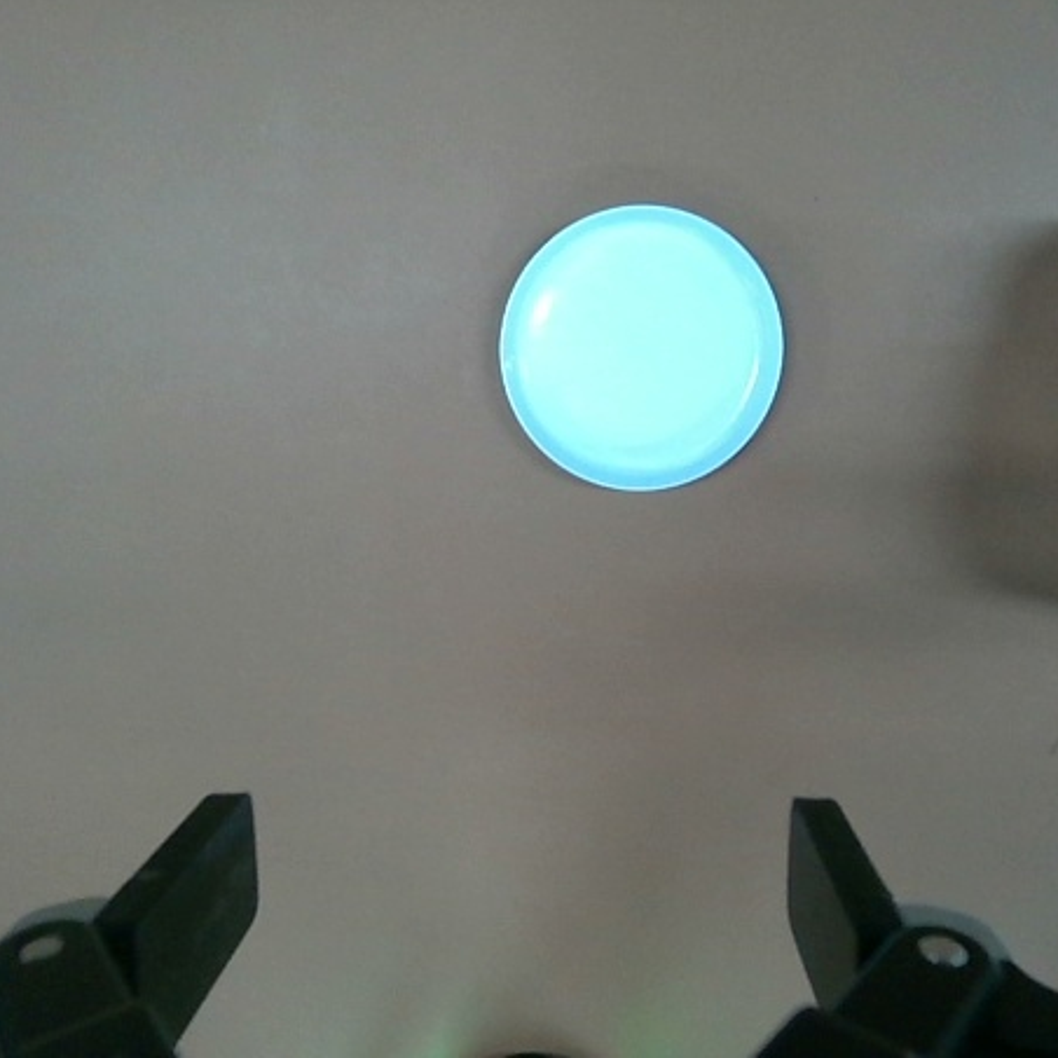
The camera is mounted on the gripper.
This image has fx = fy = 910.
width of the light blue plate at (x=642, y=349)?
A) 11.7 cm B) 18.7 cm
B
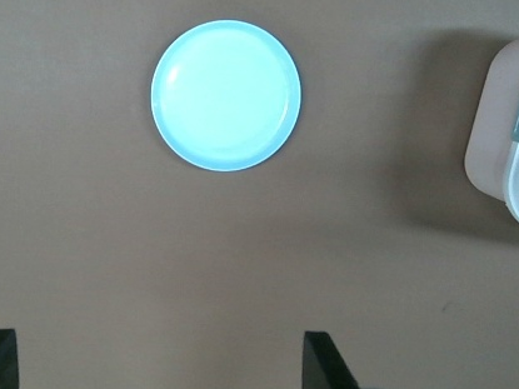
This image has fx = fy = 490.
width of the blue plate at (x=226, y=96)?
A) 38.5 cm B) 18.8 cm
B
